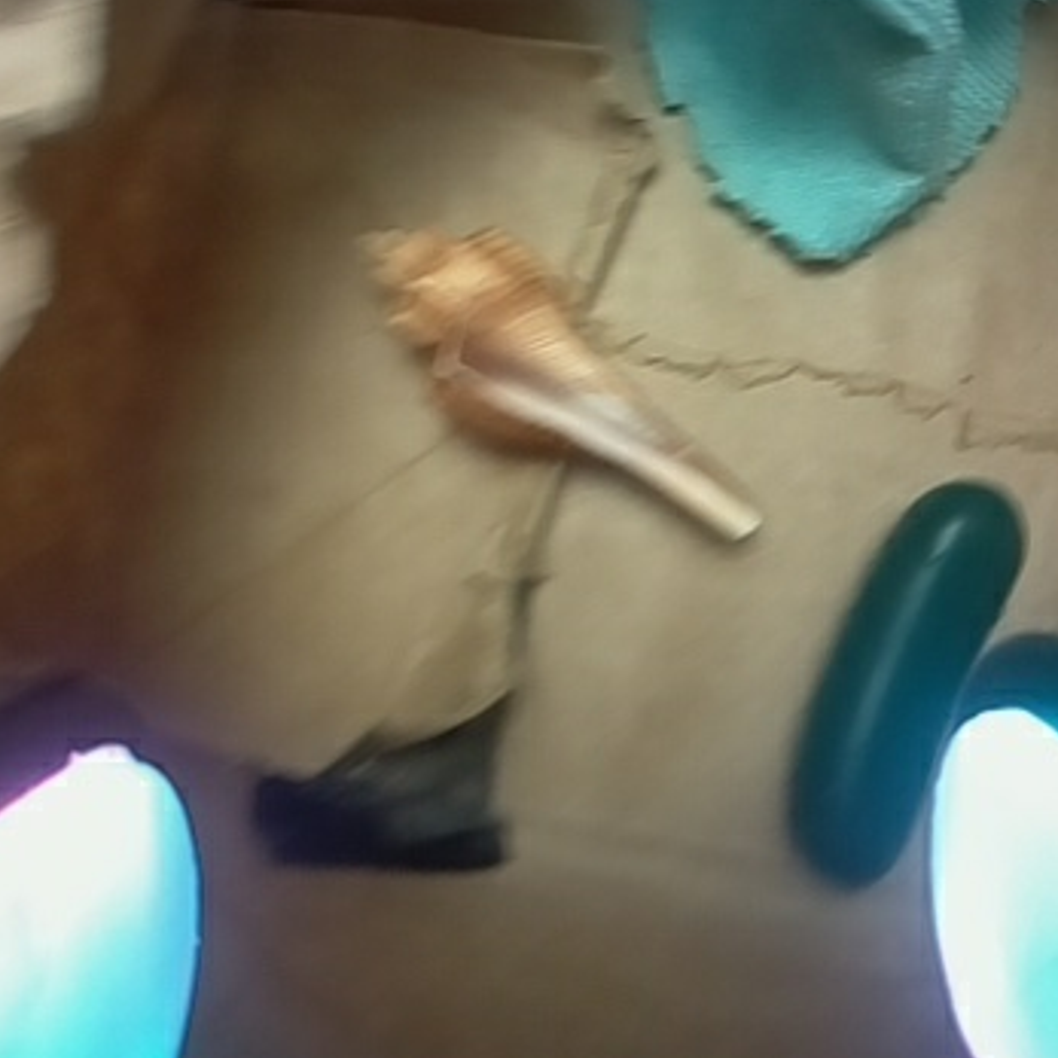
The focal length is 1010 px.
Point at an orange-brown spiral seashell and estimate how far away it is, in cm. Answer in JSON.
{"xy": [532, 373], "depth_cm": 18.0}
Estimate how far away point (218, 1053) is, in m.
0.193
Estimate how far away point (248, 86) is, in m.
0.219
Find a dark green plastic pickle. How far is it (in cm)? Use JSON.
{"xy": [900, 678], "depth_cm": 17.3}
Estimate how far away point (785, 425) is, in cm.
19.8
